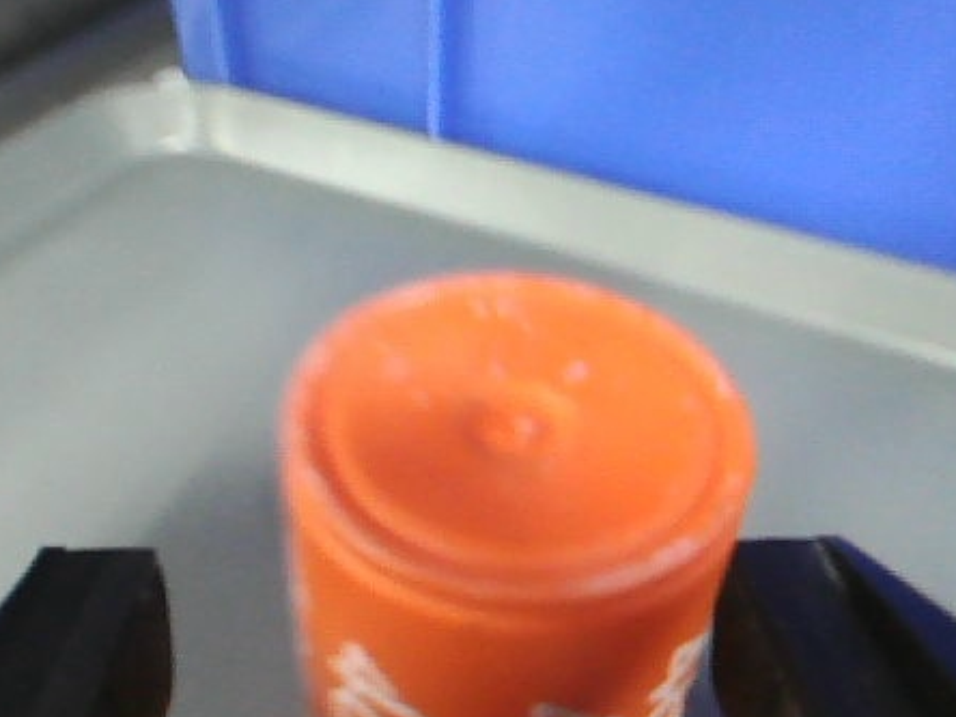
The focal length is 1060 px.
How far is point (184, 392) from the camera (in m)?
0.216
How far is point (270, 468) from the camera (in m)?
0.201
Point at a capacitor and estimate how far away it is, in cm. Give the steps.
Location: (515, 554)
Opposite edges: (291, 573), (724, 573)
Span in the image = 724 − 291 = 433 px
Actual span ≈ 3.8 cm
Distance = focal length × actual span ÷ span in the image = 1060 × 3.8 ÷ 433 = 9.3 cm
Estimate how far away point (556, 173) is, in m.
0.261
